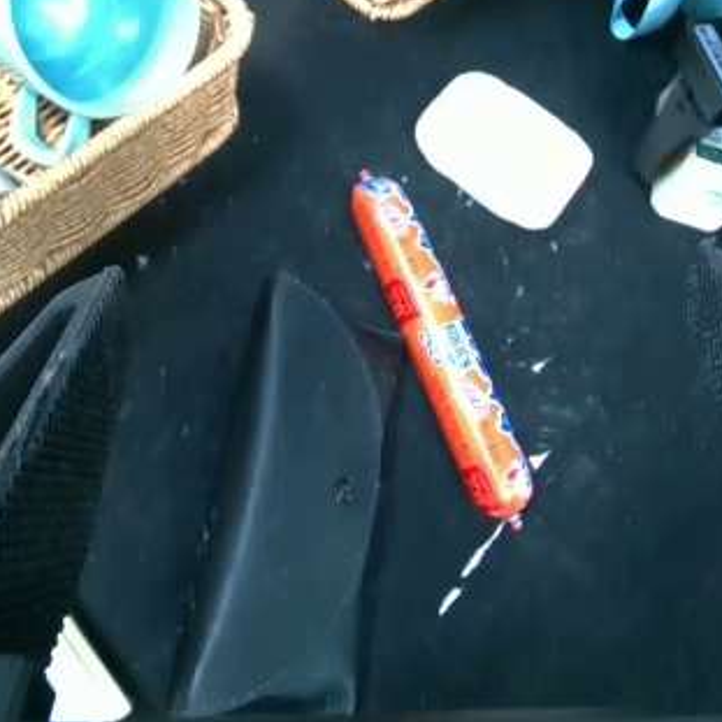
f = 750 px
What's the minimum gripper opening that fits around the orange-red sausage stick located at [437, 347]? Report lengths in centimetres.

2.7

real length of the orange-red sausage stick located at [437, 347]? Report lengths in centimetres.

17.1

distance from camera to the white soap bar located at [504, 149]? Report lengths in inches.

15.5

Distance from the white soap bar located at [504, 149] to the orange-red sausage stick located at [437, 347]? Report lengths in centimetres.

12.8

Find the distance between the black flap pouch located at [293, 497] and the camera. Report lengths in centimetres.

28.0

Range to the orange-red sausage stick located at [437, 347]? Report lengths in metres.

0.327

